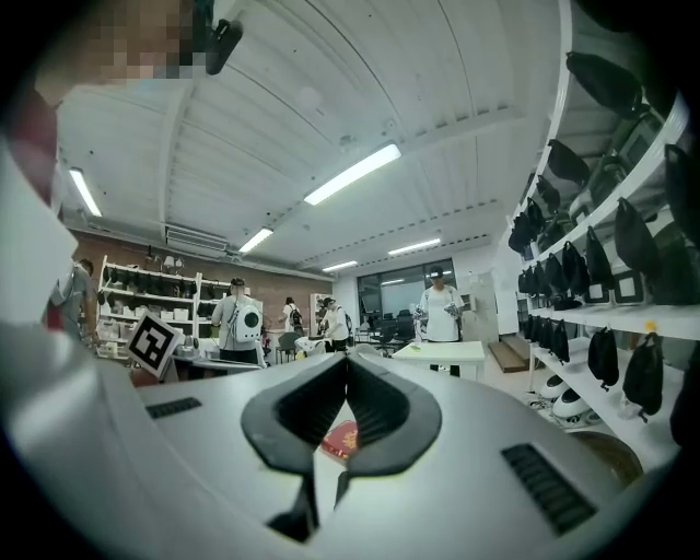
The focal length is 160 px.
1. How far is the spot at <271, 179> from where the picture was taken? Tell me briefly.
About 1.92 metres from the camera.
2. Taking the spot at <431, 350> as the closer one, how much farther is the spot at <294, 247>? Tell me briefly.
About 2.67 metres.
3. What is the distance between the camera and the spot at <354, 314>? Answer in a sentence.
That's 5.31 metres.
